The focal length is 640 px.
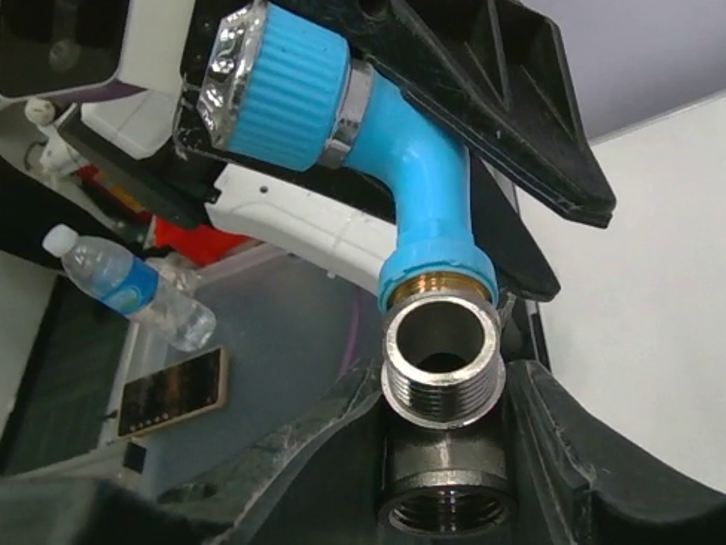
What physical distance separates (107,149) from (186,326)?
37.0 centimetres

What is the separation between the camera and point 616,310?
0.58 m

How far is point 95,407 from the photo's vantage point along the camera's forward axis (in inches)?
93.41

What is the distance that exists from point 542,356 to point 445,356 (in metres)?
0.50

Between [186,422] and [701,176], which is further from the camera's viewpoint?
[186,422]

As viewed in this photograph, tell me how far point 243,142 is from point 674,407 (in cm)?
46.3

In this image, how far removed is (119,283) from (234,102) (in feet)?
2.14

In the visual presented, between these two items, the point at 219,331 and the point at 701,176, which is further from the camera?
the point at 219,331

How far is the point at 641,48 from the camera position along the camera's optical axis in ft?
2.20

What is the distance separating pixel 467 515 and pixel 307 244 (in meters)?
0.43

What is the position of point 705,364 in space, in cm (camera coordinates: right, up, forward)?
(29.0, -7.8, 50.6)

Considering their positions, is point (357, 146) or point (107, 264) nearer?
point (357, 146)

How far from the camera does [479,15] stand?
0.643ft

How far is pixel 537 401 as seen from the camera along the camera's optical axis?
0.342 feet

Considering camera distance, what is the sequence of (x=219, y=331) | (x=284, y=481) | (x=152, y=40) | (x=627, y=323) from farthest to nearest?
(x=219, y=331), (x=627, y=323), (x=152, y=40), (x=284, y=481)

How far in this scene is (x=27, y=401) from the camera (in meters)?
2.61

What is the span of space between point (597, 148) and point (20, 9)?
25.39 inches

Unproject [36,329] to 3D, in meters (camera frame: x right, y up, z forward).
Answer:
(-1.271, -0.230, 2.737)

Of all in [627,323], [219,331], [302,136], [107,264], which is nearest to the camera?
[302,136]

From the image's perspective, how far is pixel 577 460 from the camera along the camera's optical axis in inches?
3.17

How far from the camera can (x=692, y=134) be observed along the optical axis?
644 mm

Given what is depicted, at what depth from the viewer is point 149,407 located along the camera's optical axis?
85.1 centimetres

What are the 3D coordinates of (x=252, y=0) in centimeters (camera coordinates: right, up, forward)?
(-2.9, 7.4, 18.3)
